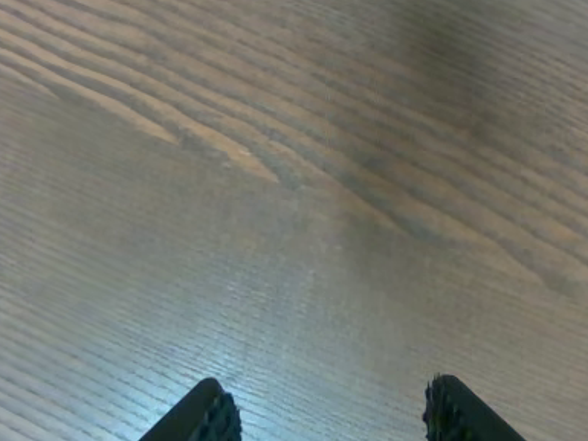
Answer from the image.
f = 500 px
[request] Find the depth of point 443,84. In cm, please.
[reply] 28.5
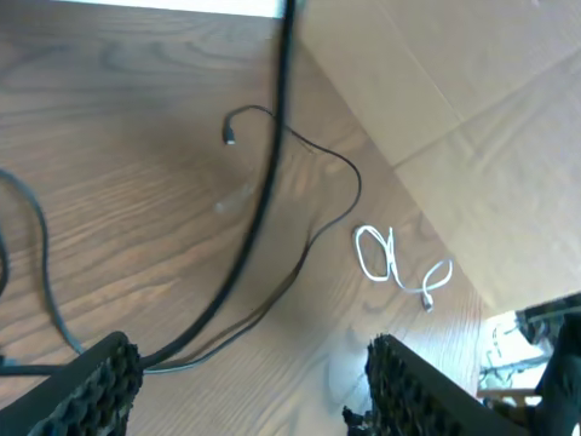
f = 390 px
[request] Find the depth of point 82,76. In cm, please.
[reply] 41.6
